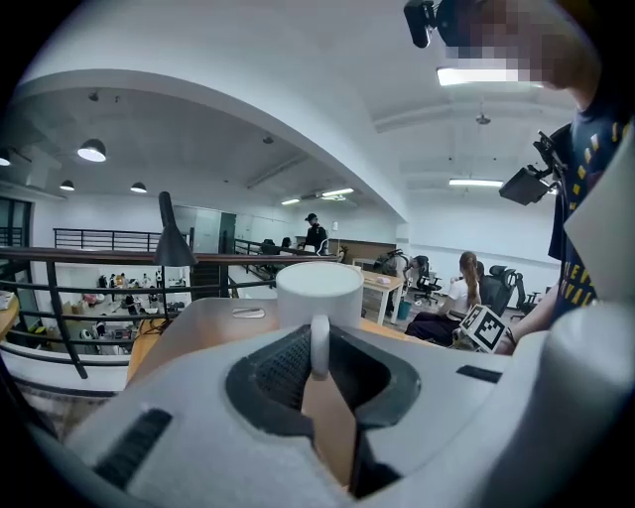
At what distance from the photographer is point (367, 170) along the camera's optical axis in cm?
209.1

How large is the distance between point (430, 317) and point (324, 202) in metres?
5.533

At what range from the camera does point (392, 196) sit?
295.6 centimetres

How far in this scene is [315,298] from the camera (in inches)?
4.13

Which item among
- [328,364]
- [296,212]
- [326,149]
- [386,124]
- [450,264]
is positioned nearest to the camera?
[328,364]

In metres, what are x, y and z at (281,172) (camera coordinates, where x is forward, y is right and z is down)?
(4.179, -1.032, -2.461)

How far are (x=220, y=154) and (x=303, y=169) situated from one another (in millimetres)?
2375

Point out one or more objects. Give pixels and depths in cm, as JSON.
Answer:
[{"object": "mug", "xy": [317, 293], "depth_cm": 10.6}]

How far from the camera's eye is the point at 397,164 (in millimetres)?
3076

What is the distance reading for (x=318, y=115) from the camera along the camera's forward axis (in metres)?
1.303

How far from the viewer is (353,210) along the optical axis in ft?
17.336

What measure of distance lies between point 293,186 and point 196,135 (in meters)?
3.522

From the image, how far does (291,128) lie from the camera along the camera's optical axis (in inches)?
42.18

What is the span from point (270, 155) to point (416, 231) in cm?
462.7

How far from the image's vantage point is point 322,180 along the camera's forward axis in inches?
182.46

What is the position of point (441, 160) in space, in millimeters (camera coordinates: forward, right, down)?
(2484, 2872, -2117)

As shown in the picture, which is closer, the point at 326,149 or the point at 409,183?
the point at 326,149

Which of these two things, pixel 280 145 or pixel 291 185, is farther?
pixel 291 185
